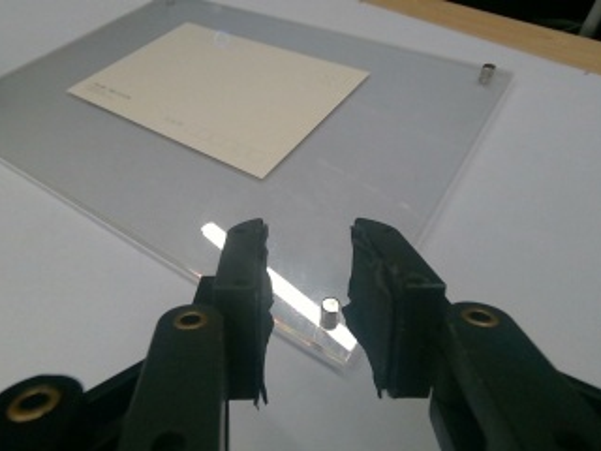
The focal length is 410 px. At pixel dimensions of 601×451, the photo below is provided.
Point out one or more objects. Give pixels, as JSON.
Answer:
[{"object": "short metal stud", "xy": [331, 312]}]

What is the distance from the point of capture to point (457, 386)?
2.67 inches

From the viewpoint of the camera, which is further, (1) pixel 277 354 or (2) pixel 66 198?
(2) pixel 66 198

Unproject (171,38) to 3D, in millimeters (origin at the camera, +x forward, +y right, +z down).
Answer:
(351, -113, -164)

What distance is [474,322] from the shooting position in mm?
70

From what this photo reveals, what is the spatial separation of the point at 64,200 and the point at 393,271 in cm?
20.7

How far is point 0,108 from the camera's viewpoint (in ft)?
0.93

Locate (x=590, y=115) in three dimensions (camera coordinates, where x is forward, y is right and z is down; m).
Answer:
(0.271, 0.184, -0.070)

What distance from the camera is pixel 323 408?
0.15 m

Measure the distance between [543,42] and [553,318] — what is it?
1.008ft

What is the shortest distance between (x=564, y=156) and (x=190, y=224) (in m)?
0.21

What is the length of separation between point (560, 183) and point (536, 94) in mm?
89

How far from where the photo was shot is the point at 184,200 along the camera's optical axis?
0.22m

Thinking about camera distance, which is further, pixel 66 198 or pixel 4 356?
pixel 66 198

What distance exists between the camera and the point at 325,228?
20.7 centimetres

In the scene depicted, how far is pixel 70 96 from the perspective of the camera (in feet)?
0.95

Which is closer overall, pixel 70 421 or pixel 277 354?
pixel 70 421

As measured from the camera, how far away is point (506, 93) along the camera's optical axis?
28.8cm
